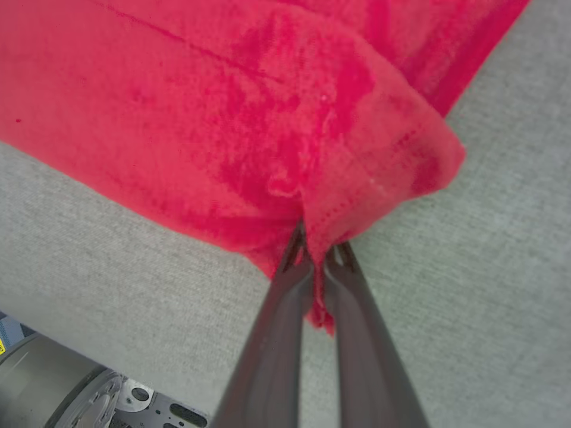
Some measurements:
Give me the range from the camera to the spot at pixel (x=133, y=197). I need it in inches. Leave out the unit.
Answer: 4.5
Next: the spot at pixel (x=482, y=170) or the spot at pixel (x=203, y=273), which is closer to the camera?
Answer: spot at pixel (x=482, y=170)
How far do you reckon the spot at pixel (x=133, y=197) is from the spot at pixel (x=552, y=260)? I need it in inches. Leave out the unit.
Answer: 5.9
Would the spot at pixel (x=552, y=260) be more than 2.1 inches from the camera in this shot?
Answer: Yes
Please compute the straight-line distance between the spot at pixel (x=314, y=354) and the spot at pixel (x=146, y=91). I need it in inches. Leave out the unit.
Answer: 4.6
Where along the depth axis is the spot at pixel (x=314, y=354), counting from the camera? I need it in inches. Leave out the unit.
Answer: 4.7
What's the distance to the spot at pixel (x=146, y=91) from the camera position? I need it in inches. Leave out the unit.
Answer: 4.0
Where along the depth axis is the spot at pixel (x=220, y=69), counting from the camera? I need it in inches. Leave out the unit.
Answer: 3.7
